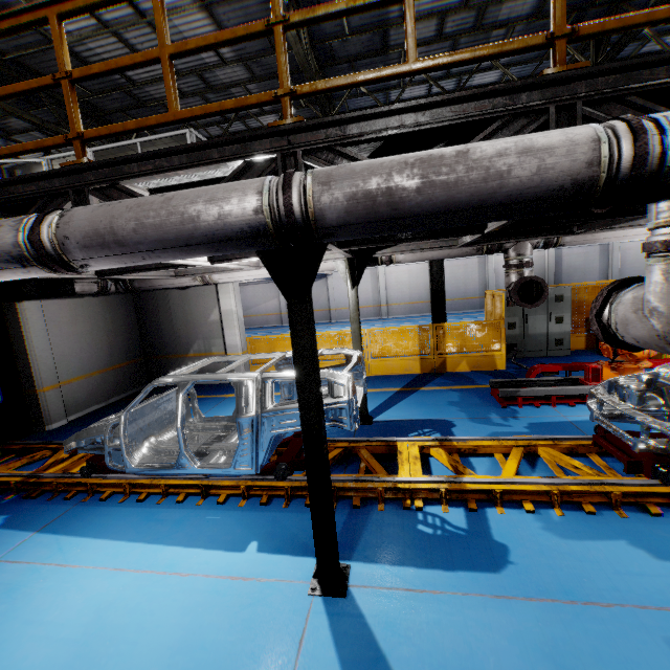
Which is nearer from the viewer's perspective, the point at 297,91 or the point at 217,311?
the point at 297,91

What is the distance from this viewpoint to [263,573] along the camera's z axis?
3523 mm

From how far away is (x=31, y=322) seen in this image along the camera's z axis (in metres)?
8.12

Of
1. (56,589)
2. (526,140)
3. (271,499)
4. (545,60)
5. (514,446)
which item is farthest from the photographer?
(545,60)

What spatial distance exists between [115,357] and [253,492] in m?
8.27

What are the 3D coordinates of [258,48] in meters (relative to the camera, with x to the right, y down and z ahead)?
(-2.01, -7.47, 8.74)

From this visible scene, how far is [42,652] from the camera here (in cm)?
292

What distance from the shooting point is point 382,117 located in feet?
8.39

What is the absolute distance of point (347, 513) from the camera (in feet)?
14.2

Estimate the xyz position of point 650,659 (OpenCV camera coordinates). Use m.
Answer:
(2.31, 2.37, 2.45)

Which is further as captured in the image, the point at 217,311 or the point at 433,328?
the point at 217,311

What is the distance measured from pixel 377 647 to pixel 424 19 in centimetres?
1176

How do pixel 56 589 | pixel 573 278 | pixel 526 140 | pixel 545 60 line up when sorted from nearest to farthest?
pixel 526 140 → pixel 56 589 → pixel 545 60 → pixel 573 278

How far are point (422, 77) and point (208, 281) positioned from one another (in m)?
9.53

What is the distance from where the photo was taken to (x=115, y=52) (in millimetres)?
8414

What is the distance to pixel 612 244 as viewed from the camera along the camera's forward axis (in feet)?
74.8

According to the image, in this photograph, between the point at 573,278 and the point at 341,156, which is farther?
the point at 573,278

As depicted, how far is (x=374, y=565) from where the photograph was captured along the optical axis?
3482 millimetres

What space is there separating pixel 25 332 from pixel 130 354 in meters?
3.25

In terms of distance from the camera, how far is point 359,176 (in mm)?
2115

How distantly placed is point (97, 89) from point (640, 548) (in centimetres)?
1508

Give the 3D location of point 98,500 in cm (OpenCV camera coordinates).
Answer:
(-361, 254, 513)

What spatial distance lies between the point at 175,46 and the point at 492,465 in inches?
243
